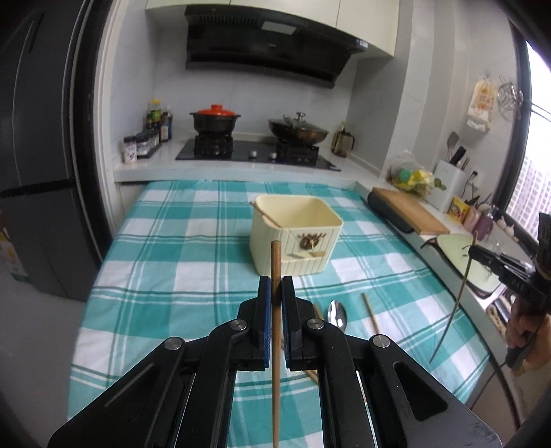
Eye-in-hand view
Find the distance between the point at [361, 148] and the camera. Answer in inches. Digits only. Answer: 46.7
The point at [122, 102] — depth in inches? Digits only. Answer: 22.8
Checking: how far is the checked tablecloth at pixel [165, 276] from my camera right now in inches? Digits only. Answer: 14.9
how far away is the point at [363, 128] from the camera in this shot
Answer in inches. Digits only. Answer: 44.6
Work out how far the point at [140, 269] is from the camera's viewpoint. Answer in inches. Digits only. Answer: 14.7
